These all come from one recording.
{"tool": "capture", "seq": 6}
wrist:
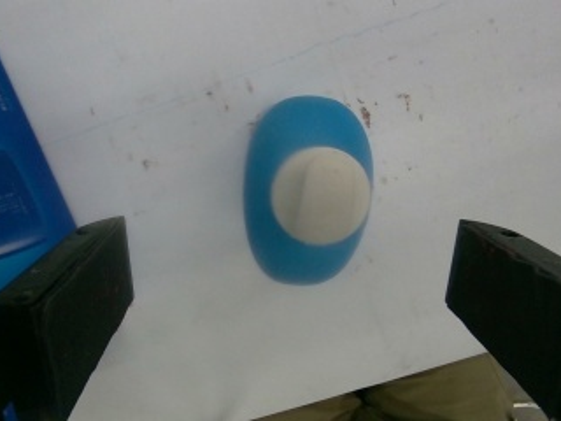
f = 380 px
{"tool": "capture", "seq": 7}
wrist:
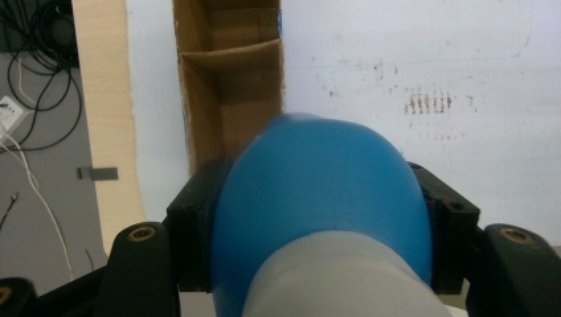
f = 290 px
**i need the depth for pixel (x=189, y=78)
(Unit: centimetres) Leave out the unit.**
28.9

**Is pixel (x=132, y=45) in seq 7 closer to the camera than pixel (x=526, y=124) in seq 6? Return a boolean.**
False

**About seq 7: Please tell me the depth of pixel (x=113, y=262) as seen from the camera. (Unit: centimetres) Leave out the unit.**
6.0

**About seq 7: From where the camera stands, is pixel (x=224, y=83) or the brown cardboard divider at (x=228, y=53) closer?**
brown cardboard divider at (x=228, y=53)

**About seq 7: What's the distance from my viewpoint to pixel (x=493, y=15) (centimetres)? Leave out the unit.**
42.4

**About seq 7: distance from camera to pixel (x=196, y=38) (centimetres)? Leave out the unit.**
33.5

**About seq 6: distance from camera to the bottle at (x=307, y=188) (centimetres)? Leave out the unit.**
12.3

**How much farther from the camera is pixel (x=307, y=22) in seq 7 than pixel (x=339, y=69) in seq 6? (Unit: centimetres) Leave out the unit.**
11.7

